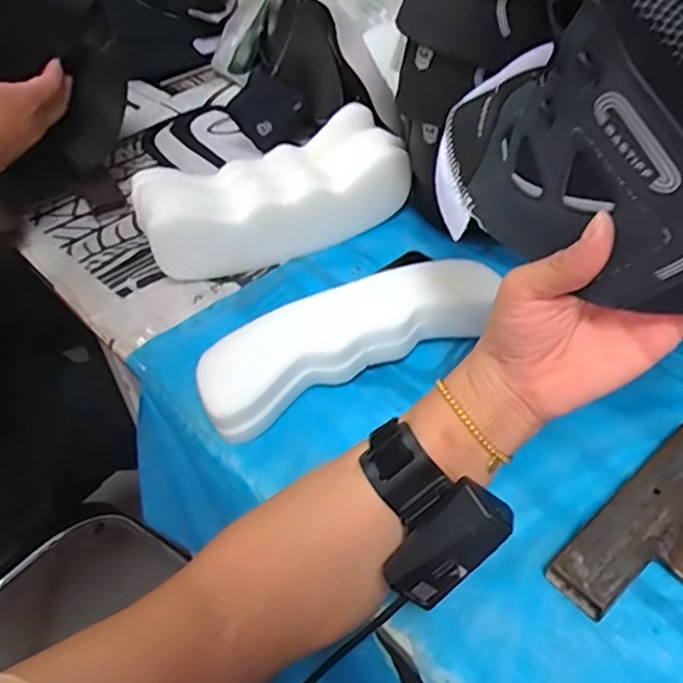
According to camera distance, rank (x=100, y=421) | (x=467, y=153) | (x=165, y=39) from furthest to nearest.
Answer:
(x=165, y=39)
(x=100, y=421)
(x=467, y=153)

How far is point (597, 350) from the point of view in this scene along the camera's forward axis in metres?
0.316

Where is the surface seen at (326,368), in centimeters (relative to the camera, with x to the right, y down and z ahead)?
(-1.2, 2.1, 49.4)

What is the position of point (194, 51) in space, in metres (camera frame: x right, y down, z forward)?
(-0.254, -0.501, 1.063)

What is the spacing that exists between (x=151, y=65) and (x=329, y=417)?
0.832 metres

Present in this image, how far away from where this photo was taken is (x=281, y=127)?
2.545 ft

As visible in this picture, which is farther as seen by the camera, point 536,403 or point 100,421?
point 100,421

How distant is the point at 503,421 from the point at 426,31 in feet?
1.113

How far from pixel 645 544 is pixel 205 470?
0.322m

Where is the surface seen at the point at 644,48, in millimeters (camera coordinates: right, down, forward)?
(112, -108, 228)

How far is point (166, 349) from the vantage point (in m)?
0.550

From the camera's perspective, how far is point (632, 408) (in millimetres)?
477

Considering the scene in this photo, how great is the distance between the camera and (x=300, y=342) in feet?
1.588

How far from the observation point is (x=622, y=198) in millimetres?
264

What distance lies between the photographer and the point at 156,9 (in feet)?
3.322

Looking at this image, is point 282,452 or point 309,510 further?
point 282,452

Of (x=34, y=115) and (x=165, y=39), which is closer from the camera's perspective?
(x=34, y=115)

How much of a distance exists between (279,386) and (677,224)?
30.0 cm

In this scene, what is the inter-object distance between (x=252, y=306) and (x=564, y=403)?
341 millimetres

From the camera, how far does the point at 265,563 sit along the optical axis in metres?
0.353

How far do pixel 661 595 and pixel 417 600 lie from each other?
0.170 m

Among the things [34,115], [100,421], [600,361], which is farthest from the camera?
[100,421]

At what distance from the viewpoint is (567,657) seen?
35.6cm
